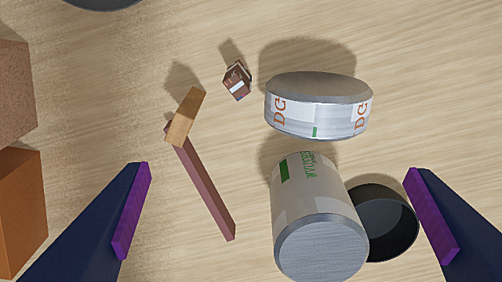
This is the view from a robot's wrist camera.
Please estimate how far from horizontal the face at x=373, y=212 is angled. 0 deg
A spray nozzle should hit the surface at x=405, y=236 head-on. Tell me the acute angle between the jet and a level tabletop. 3 deg
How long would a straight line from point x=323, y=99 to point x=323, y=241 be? 10.6 cm
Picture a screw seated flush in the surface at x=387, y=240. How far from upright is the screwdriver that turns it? 80 deg
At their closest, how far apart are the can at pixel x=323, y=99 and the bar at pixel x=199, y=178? 8.5 cm
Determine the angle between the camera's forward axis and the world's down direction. 25 deg
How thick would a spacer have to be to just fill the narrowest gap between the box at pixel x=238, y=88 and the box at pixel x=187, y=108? 3.0 cm
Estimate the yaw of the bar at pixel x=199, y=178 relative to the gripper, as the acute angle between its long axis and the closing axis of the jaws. 66 deg
